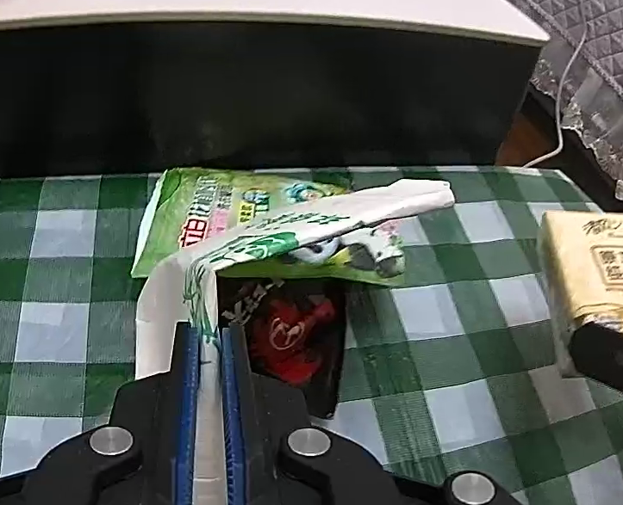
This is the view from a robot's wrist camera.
Tell me if the pack at 601,277 is nearer to the camera than 10 centimeters.
(A) Yes (B) No
Answer: (B) No
Tell me if point 365,407 is nearer to the camera than 9 centimeters.
(A) Yes (B) No
Answer: (B) No
Tell me if point 429,339 is nearer to the camera than 40 centimeters.
(A) No (B) Yes
Answer: (B) Yes
Tell me if point 364,62 is nearer to the camera than 50 centimeters.
(A) Yes (B) No
Answer: (A) Yes
